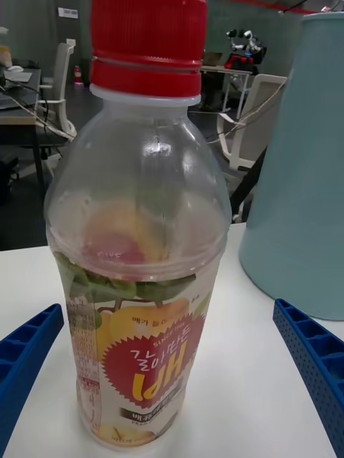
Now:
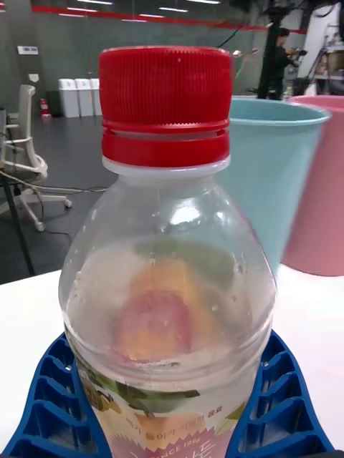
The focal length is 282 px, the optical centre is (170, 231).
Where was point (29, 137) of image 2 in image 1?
[62, 99]
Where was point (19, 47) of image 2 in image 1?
[60, 9]
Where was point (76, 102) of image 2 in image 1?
hidden
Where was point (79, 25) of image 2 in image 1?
out of view
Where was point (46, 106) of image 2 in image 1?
[79, 74]
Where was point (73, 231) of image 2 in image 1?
hidden
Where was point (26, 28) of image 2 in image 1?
out of view
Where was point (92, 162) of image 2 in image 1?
hidden
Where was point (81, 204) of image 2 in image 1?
hidden
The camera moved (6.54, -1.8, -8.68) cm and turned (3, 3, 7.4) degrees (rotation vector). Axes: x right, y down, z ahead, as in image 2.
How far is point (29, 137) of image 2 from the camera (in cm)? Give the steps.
In image 1: (62, 99)
Lens distortion: small
Corrected for the turn = (62, 99) rotated by (-3, -3, -7.4) degrees = (32, 130)
Disparity in y = 130 - 137 = -7 px, too small to triangulate
Depth: about 186.6 cm
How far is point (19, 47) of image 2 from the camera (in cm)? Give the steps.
In image 1: (60, 9)
Lens distortion: small
Corrected for the turn = (60, 9) rotated by (-3, -3, -7.4) degrees = (21, 43)
Disparity in y = 43 - 47 = -4 px, too small to triangulate
Depth: about 504.6 cm
